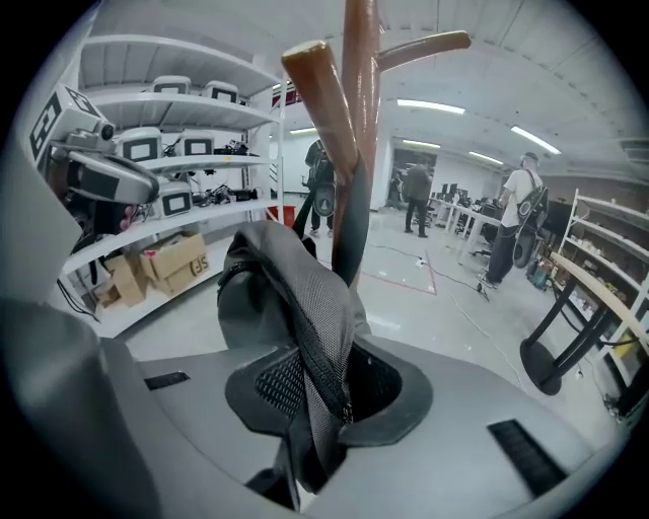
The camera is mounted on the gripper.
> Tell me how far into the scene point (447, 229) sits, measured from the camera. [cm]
316
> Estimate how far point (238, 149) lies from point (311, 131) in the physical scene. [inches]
169
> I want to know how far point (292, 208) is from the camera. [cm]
172
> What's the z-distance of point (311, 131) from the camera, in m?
4.00
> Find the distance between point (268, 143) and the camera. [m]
1.47
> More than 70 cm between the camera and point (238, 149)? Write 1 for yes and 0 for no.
1
